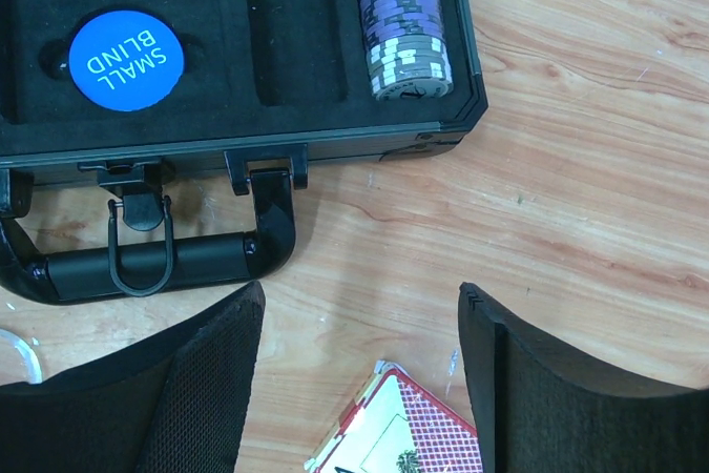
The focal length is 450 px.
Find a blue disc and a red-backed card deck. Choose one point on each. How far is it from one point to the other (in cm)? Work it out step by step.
Blue disc: pixel (126, 50), depth ≈ 20.9 cm
Red-backed card deck: pixel (398, 447), depth ≈ 22.2 cm
Difference in the image plane ≈ 22.9 cm
Depth difference = 22.2 - 20.9 = 1.3 cm
Total distance = √(difference in the image plane² + depth difference²) = √(22.9² + 1.3²) = 22.9 cm
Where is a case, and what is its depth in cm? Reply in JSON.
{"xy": [271, 108], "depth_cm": 20.1}
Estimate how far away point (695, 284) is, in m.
0.28
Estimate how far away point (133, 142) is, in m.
0.19
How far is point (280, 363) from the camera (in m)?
0.24
